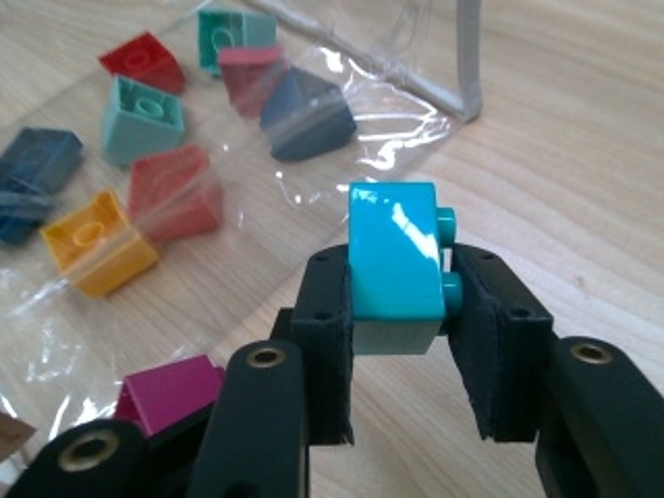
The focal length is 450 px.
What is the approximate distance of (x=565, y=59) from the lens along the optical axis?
0.226 meters

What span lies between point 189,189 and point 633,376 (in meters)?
0.176

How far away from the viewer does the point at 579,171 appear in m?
0.192

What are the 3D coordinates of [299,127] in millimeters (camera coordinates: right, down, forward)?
(-15, -59, 219)

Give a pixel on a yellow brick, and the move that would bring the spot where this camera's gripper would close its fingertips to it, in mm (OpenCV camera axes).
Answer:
(96,243), offset (-112, -9, 78)

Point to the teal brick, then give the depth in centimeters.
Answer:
[395,262], 9.5 centimeters

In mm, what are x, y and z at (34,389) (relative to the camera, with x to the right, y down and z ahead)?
(-118, 56, 186)

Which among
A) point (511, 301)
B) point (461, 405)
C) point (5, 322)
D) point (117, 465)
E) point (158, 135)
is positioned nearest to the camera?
point (117, 465)

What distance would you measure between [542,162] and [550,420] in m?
0.158

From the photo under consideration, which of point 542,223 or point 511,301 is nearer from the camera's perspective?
point 511,301

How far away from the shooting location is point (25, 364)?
0.192m

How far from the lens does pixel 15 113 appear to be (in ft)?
0.897

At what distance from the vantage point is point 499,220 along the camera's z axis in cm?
18.7

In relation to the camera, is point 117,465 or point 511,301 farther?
point 511,301

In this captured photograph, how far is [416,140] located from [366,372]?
11.4 cm

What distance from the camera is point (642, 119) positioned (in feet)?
0.656

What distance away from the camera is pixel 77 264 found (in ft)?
0.611

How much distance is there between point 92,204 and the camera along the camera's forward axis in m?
0.197

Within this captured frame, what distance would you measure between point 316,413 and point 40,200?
208mm
